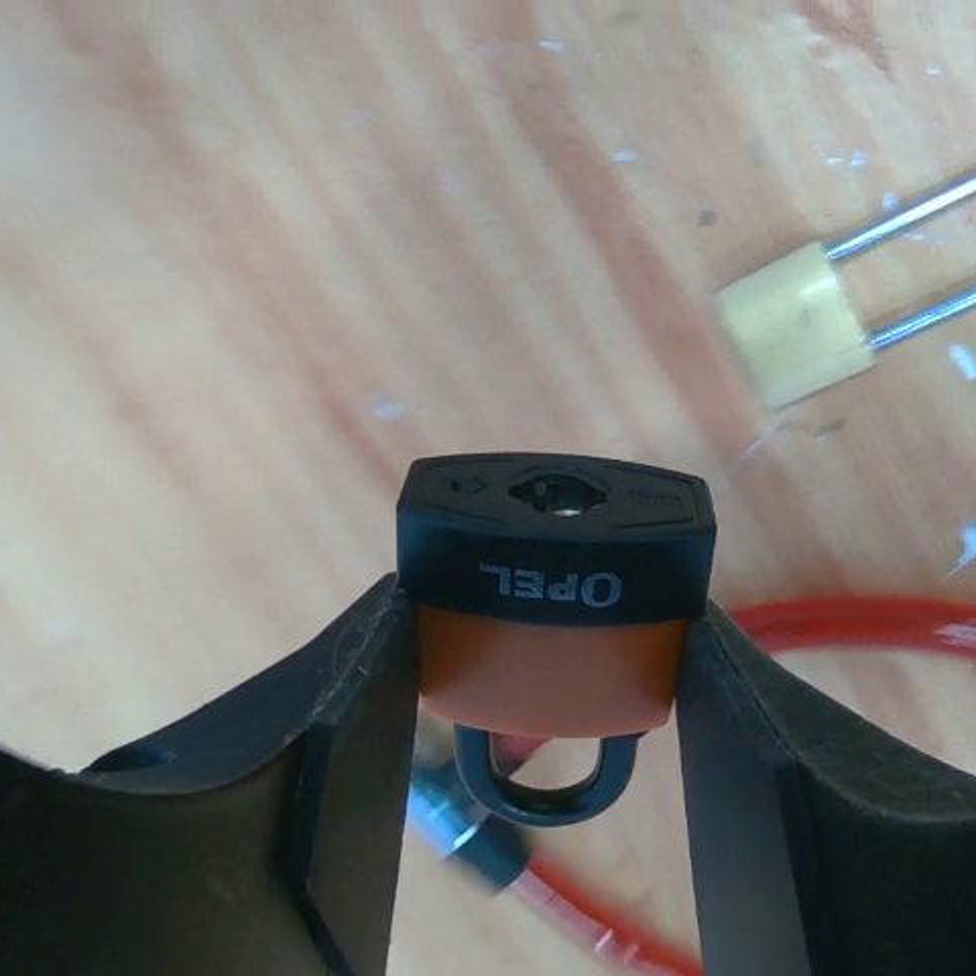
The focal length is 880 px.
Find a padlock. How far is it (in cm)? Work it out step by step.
Pixel: (804, 340)
Opposite edges: (888, 218), (939, 322)
Span in pixels = √((939 − 888)² + (322 − 218)²) = 116 px
Real span ≈ 2.5 cm
Depth = focal length × real span / span in pixels = 880 × 2.5 / 116 = 19.0 cm
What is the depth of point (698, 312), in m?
0.21
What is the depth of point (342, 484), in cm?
27.0
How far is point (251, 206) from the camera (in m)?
0.24
